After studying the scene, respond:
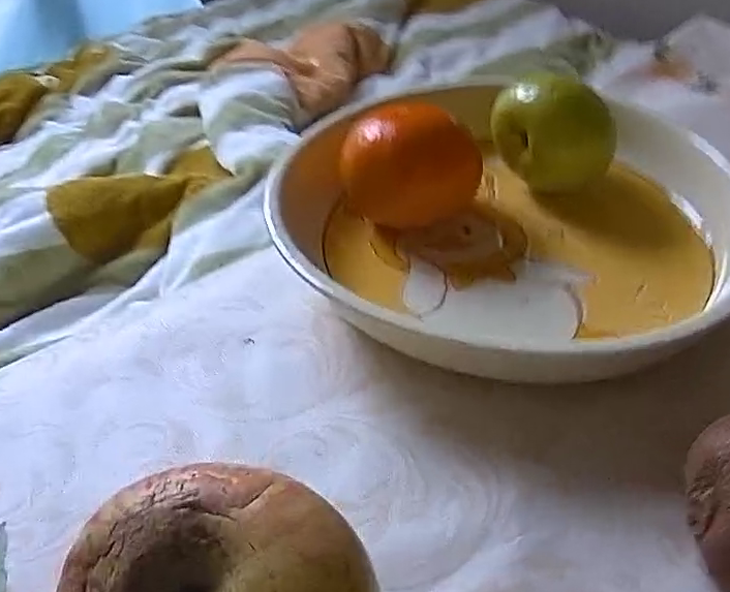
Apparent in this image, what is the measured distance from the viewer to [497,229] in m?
0.31

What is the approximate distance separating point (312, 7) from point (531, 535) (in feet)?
3.44

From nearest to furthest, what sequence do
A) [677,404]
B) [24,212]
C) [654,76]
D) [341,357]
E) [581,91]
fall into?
[677,404] → [341,357] → [581,91] → [654,76] → [24,212]

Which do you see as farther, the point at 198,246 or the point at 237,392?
the point at 198,246

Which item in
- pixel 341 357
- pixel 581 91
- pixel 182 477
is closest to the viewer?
pixel 182 477

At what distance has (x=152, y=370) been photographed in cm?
26.8

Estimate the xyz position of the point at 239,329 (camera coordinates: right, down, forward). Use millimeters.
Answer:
(-46, 12, 282)

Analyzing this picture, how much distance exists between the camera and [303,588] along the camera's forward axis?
13.8 centimetres

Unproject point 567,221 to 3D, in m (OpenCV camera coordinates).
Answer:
(0.084, -0.033, 0.312)

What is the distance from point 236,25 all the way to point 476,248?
0.92 m

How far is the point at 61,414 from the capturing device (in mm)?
254

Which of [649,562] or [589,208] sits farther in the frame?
[589,208]

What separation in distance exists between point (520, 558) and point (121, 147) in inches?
29.05

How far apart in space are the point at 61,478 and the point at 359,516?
0.322 feet

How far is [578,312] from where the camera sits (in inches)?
10.56

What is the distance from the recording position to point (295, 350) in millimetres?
270

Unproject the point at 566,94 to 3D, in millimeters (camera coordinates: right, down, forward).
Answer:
(85, -84, 303)

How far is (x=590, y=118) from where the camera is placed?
0.995ft

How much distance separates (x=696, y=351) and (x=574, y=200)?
0.09m

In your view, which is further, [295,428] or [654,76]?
[654,76]

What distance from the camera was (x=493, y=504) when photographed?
0.21 m

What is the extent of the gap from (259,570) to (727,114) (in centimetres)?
39.0

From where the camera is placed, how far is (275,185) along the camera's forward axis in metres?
0.30
